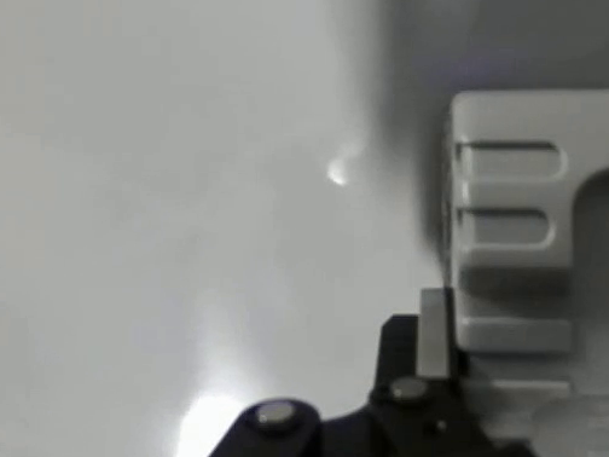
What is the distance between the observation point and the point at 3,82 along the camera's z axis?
187mm

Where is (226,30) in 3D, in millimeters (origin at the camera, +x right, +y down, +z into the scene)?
(-15, -39, 178)

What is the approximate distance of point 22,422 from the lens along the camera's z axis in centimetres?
21.0

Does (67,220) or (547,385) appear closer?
(547,385)

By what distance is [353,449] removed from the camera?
125mm

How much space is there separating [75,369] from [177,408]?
0.02 meters

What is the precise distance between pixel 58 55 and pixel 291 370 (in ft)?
0.26

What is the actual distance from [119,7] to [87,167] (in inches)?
1.30

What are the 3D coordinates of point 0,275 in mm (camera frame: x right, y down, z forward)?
(-63, 10, 200)

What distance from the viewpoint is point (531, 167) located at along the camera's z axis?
14.3 cm

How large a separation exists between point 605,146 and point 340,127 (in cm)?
5.9

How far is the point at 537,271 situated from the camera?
137 mm

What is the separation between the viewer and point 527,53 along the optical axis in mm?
173

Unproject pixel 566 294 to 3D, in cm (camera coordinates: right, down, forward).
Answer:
(4.3, 1.1, 13.9)

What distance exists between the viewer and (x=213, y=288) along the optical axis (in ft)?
0.64

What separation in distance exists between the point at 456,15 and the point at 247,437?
0.312ft

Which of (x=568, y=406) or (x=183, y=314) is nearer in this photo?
(x=568, y=406)

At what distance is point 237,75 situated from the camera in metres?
0.18

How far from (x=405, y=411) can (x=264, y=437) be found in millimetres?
19

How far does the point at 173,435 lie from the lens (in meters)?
0.21

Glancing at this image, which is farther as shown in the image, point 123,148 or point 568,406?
point 123,148
